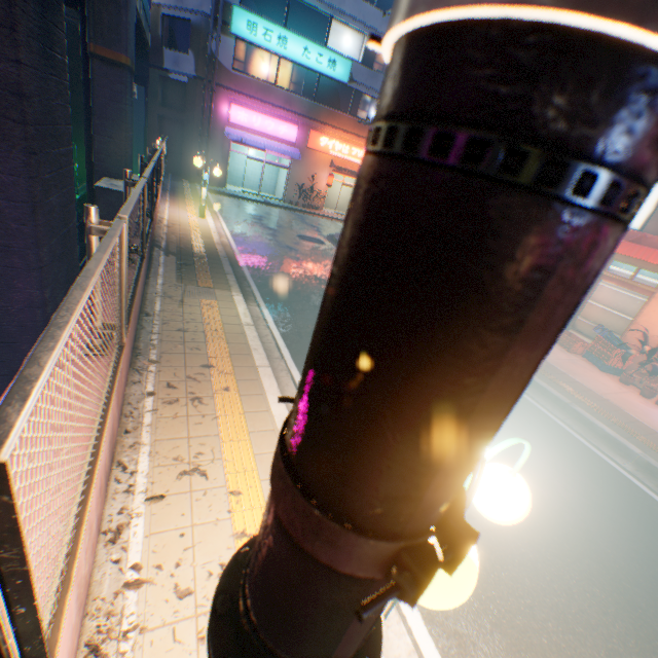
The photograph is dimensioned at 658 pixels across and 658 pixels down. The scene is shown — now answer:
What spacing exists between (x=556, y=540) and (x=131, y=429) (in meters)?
5.21

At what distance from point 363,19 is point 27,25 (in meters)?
23.2

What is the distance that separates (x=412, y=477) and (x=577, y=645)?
4557 mm

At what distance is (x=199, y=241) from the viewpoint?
10477mm

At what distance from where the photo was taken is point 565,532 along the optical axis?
4215 millimetres

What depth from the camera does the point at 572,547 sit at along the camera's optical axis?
403 cm

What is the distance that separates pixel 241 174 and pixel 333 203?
8.31 m

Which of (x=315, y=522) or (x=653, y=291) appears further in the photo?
(x=653, y=291)

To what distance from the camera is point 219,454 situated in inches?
142

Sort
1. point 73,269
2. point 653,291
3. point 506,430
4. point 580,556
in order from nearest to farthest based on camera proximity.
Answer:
point 580,556, point 506,430, point 73,269, point 653,291

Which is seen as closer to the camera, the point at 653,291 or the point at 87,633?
the point at 87,633

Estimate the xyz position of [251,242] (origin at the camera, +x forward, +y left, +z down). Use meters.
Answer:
(12.90, 3.04, -3.41)

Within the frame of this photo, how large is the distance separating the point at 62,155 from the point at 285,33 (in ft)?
64.3

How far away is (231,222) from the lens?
1507 centimetres

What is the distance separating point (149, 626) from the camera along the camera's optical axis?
7.39ft

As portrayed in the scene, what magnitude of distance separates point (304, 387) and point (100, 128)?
21080mm

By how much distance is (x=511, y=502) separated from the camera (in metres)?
1.54

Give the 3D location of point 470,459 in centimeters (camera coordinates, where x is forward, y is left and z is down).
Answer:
(28, -12, 11)

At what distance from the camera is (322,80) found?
22.4 metres

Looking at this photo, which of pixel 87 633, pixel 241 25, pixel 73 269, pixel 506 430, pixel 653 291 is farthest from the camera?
pixel 241 25

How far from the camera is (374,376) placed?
0.81ft

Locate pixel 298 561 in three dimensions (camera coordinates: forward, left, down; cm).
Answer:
(35, 3, 25)

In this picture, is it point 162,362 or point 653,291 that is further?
point 653,291
